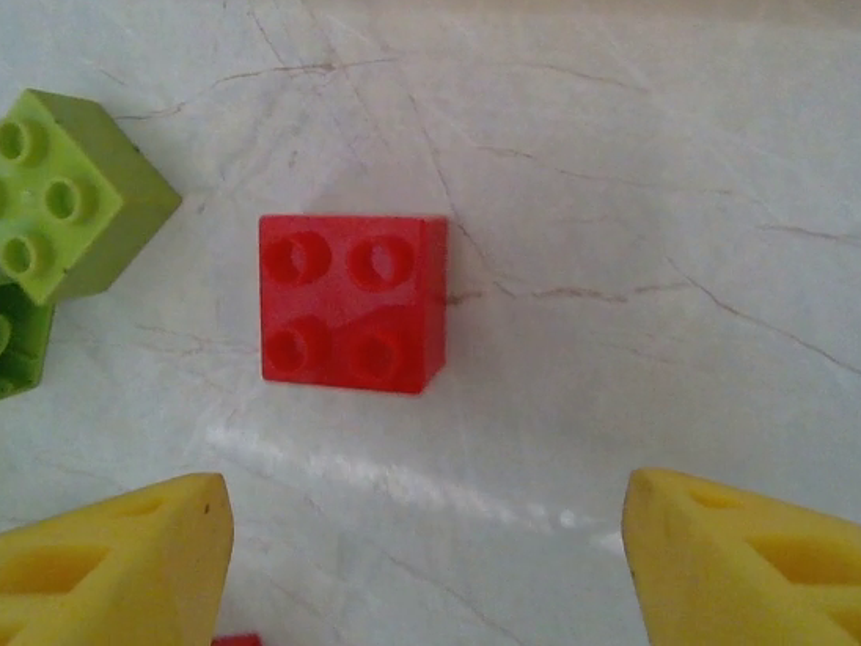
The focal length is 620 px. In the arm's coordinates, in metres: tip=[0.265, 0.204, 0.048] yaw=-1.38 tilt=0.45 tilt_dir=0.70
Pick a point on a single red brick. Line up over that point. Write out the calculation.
Single red brick: at (352, 300)
Spot straight below the gripper: (464, 428)
Offset right in the picture ≈ -0.016 m
Offset up in the picture ≈ 0.030 m
Picture right, in the arm's axes = (cos(yaw), sin(yaw)) = (cos(-1.38), sin(-1.38)) = (0.190, -0.982)
Picture up, in the arm's axes = (-sin(yaw), cos(yaw)) = (0.982, 0.190)
Move = offset right * picture right + offset up * picture up = -0.016 * (0.190, -0.982) + 0.030 * (0.982, 0.190) = (0.026, 0.021) m
New position = tip + move = (0.265, 0.204) + (0.026, 0.021) = (0.291, 0.225) m
Distance to move = sqrt(0.026^2 + 0.021^2) = 0.033 m
Lined up to begin with (within 0.02 m)? 0.033 >= 0.02, so no
